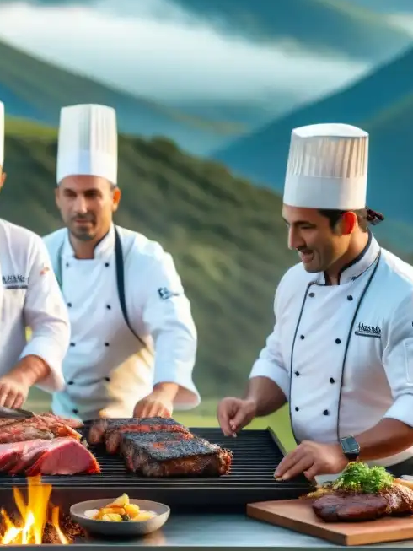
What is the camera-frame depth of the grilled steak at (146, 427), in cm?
368.7
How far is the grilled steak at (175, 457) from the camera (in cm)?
333.8
